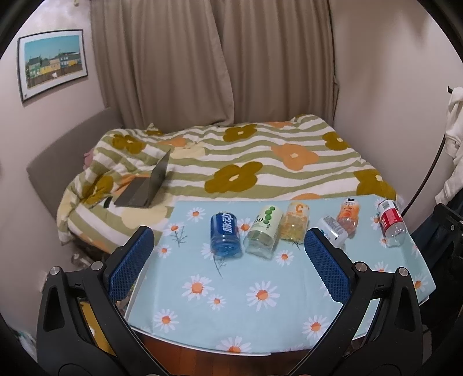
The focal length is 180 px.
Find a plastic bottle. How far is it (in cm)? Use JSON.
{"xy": [261, 238], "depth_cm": 35.0}
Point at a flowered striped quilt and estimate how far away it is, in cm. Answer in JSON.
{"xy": [299, 158], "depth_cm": 100.0}
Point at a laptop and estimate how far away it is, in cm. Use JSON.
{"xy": [140, 192], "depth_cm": 88.8}
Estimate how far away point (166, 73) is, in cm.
131.8
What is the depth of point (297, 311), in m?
0.249
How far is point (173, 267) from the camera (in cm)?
35.7
